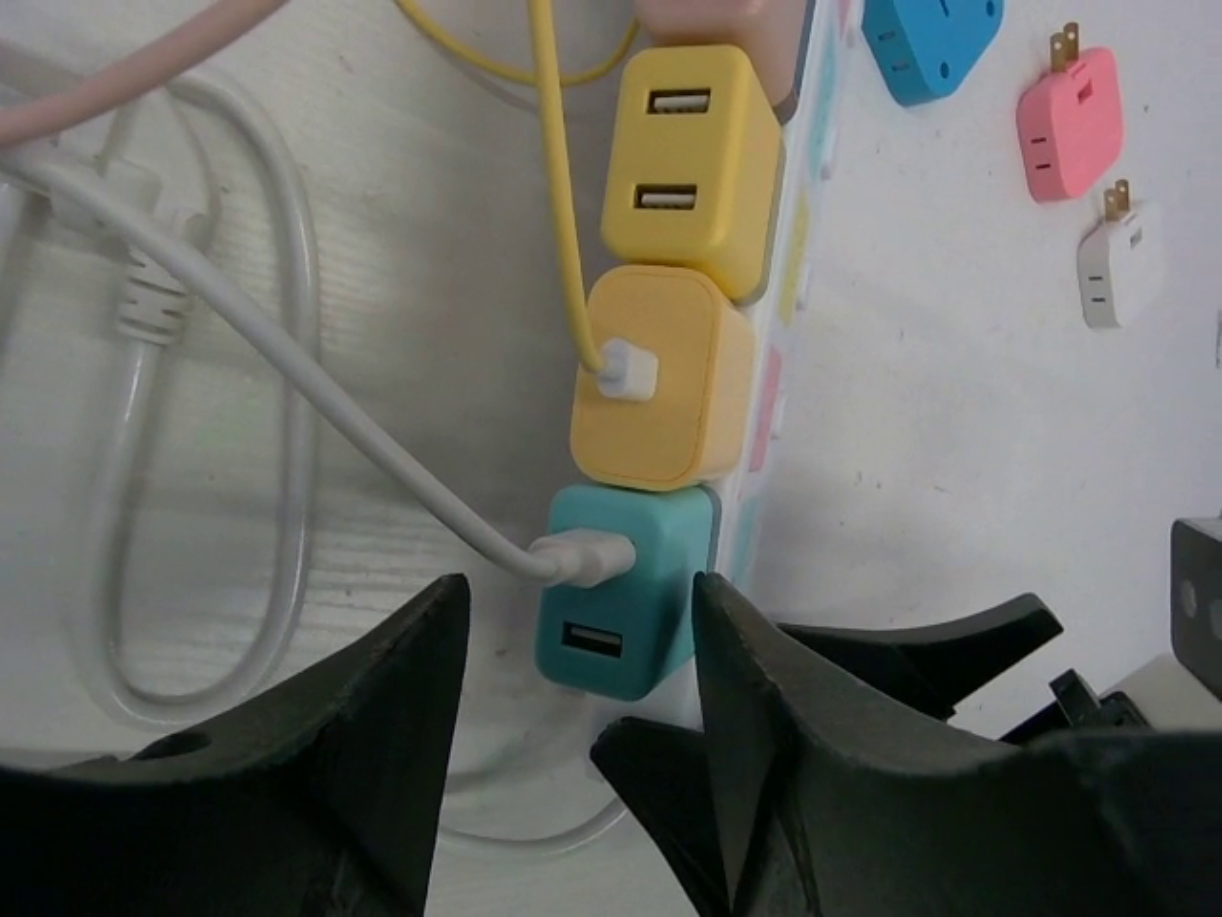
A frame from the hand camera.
Operator: Identify whichever of the yellow plug at (697, 132) and the white plug at (1121, 262) lies farther from the camera.
A. the white plug B. the yellow plug
Robot: A. the white plug
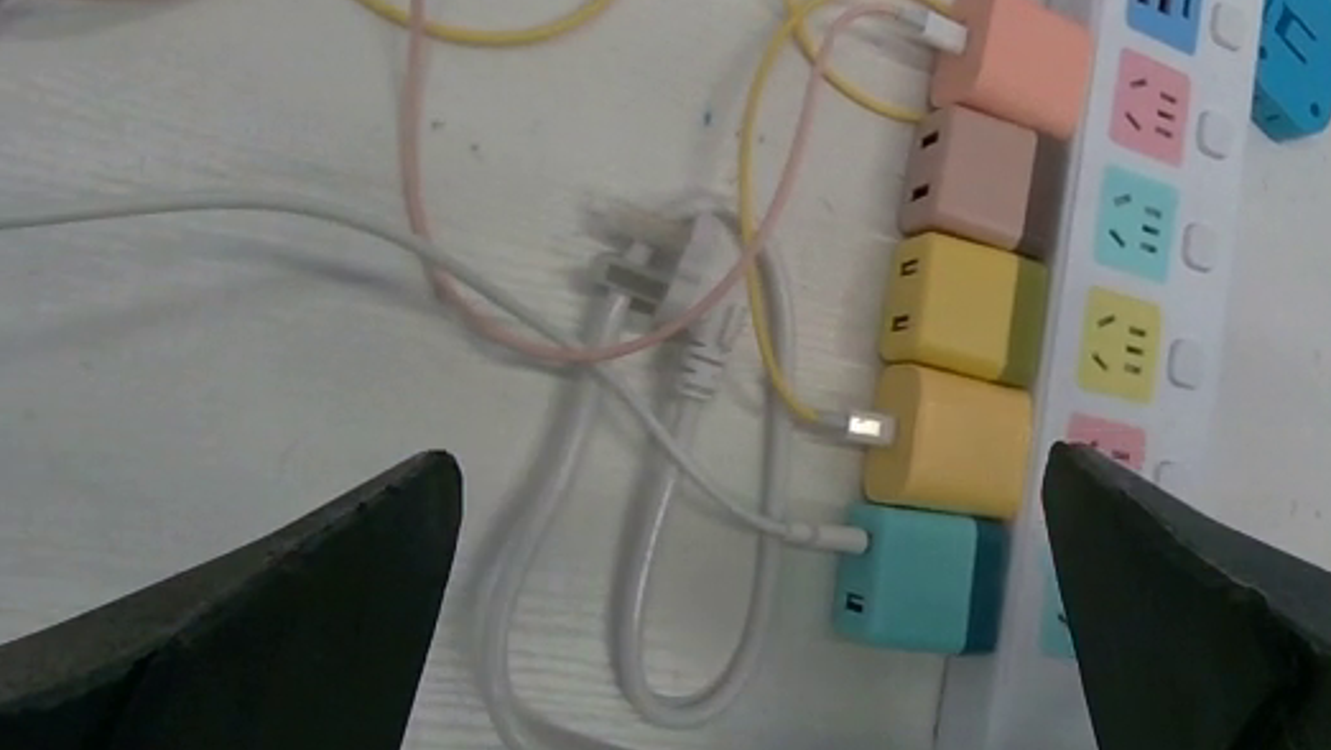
Operator: Identify whichever of the power strip at (1169, 3) and the teal plug at (926, 585) lies farther from the camera.
A. the teal plug B. the power strip
Robot: B. the power strip
